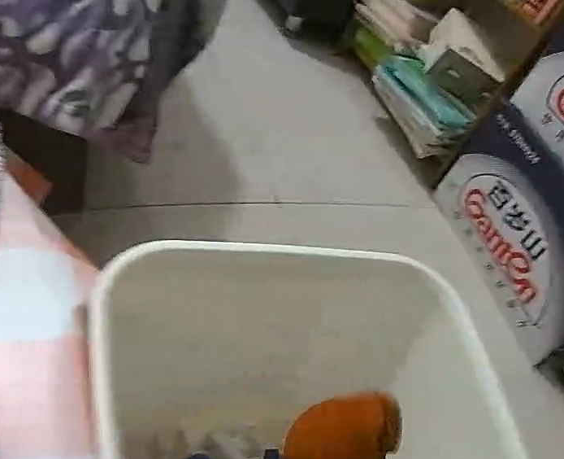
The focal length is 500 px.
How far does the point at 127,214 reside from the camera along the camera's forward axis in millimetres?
620

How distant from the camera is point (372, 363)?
0.35 meters

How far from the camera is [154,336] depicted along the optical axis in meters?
0.29

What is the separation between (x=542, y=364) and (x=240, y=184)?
54.2 cm

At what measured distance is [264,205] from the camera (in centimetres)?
71.5

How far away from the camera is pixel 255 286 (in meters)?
0.29

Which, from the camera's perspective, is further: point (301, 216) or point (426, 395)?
point (301, 216)

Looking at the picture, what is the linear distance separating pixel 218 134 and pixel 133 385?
543 mm

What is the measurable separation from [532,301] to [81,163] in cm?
64.7

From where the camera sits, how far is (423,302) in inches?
12.53

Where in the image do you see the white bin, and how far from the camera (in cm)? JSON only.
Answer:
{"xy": [270, 294], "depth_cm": 30.0}

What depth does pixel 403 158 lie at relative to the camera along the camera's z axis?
0.95m

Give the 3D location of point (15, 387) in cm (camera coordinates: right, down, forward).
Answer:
(-11.3, 5.9, 18.0)

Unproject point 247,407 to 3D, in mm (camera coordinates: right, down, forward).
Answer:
(-30, 145, 393)

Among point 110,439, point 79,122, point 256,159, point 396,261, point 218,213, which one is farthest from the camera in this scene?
point 256,159

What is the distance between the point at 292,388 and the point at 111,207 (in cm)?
36.4

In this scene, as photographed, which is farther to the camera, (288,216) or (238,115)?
(238,115)

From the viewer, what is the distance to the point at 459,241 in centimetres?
82.6
